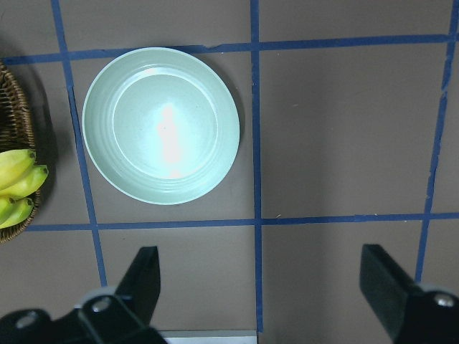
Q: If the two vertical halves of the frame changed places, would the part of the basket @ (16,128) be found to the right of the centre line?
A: yes
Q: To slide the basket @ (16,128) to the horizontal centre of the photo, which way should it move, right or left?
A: right
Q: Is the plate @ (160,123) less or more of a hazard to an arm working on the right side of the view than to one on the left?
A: less
